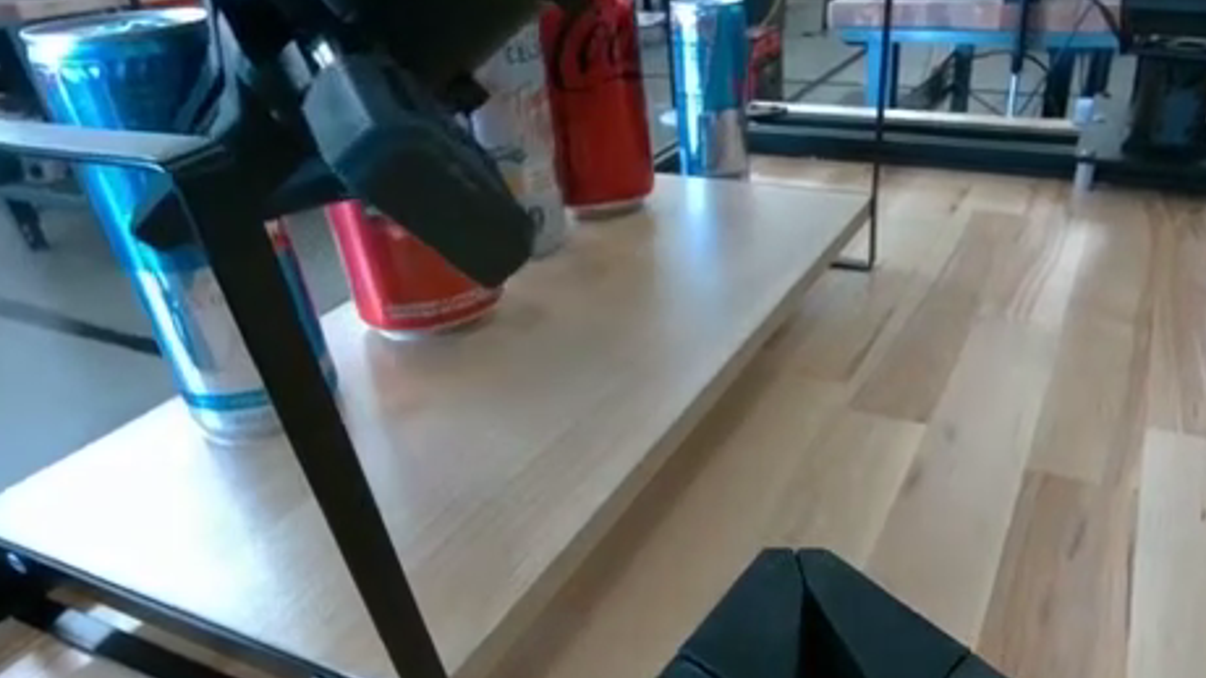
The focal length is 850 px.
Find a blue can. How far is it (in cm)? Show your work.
Location: (707, 17)
Edge pixels: (676, 86), (744, 86)
Apparent size = 744 - 676 = 68 px
Physical size ≈ 4.9 cm
Distance = focal length * physical size / apparent size = 850 * 4.9 / 68 = 61.2 cm
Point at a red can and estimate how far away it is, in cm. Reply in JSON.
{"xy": [592, 45], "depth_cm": 43.4}
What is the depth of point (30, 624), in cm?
29.6
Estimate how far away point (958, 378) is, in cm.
41.0
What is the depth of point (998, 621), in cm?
27.7
